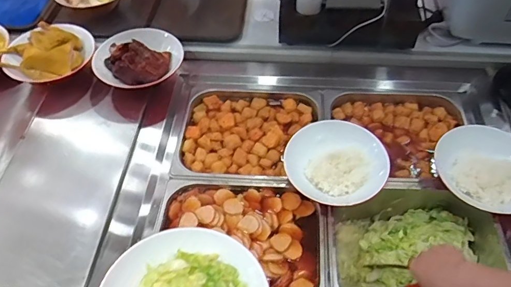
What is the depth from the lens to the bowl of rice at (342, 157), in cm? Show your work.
Edges: (282, 162), (390, 162)
Actual span across the line of sight ~ 21.0 cm
Apparent span = 390 - 282 = 108 px
Focal length ~ 420 px
Distance from the camera = focal length * actual span / apparent span = 420 * 21.0 / 108 = 81.7 cm
